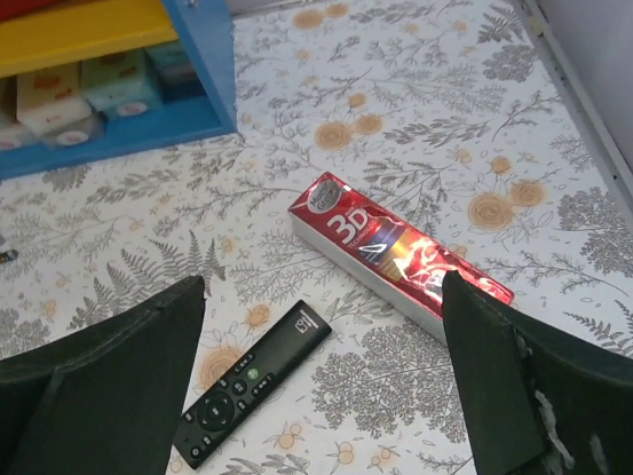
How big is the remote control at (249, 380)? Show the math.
Physical size ≈ 14.9 cm
Endpoints: (179, 452), (316, 313)
Size in the image = √((316 − 179)² + (452 − 313)²) = 195 px
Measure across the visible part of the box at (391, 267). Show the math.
Physical size ≈ 6.3 cm
Endpoints: (376, 292), (416, 230)
Size in the image = √((416 − 376)² + (292 − 230)²) = 74 px
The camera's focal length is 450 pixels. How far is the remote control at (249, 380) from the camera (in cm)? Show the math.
Depth = focal length × physical size ÷ size in the image = 450 × 14.9 ÷ 195 = 34.4 cm
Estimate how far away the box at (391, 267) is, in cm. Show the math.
Depth = focal length × physical size ÷ size in the image = 450 × 6.3 ÷ 74 = 38.3 cm
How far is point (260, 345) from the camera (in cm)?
37.4
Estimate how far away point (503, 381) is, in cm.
9.8
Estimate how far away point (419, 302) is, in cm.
34.3
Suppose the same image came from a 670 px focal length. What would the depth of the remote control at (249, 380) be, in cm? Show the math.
Depth = focal length × physical size ÷ size in the image = 670 × 14.9 ÷ 195 = 51.2 cm
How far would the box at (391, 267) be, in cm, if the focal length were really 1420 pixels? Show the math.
Depth = focal length × physical size ÷ size in the image = 1420 × 6.3 ÷ 74 = 120.9 cm
